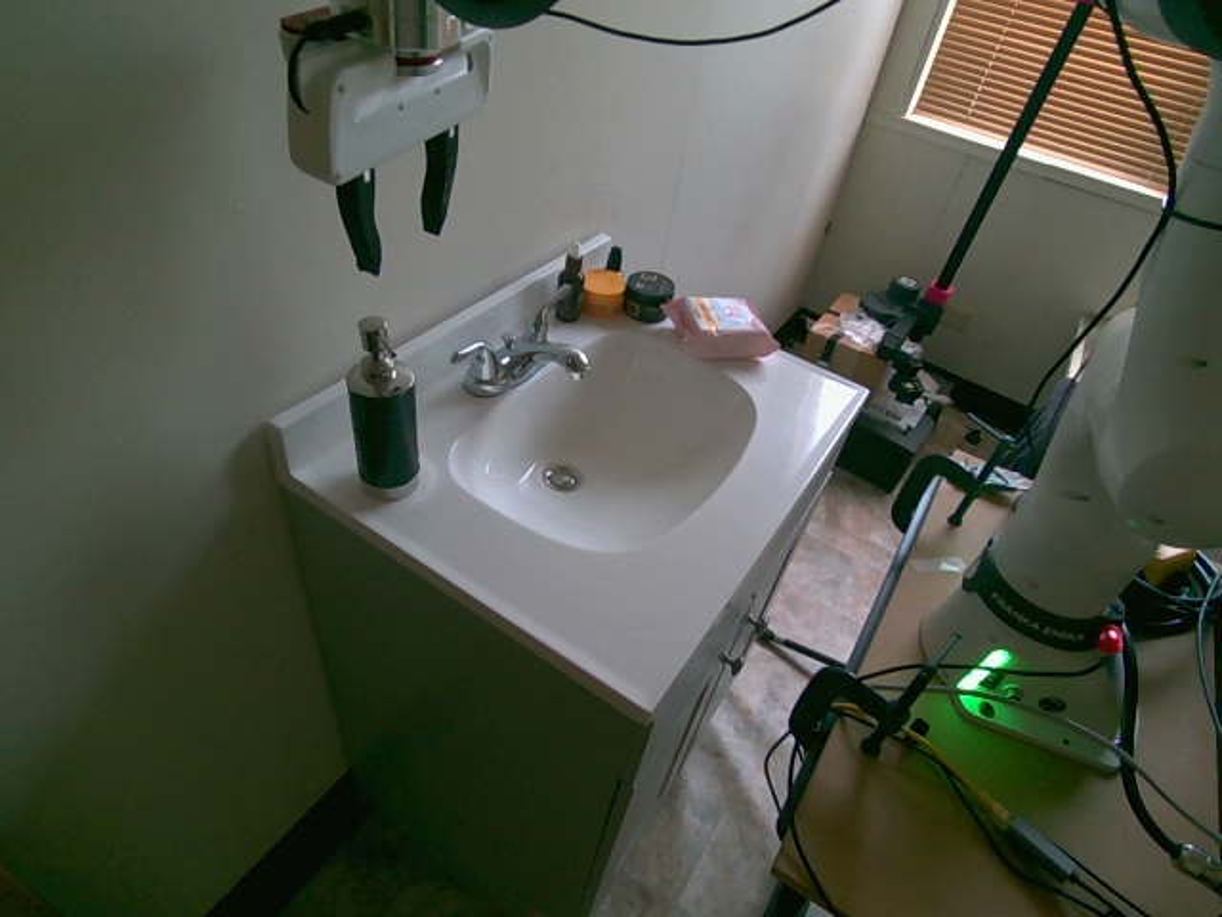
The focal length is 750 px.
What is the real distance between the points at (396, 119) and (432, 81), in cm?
5.0
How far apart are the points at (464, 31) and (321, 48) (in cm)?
11.3
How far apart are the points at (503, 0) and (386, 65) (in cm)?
15.3
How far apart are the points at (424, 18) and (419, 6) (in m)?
0.008
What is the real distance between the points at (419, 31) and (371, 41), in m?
0.03
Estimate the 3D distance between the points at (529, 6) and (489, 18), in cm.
2.3
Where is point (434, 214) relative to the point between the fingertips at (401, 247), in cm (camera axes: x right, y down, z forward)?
2.5, -3.3, 1.4
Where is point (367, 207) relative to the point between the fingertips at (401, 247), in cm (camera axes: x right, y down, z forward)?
-0.4, -0.8, -8.1
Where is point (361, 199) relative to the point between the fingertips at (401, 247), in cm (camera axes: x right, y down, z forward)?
-0.5, -1.0, -9.1
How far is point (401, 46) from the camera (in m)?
0.50
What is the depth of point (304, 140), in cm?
50.0
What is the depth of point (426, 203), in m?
0.67
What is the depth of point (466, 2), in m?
0.40
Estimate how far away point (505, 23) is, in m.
0.42
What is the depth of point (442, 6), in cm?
41.8
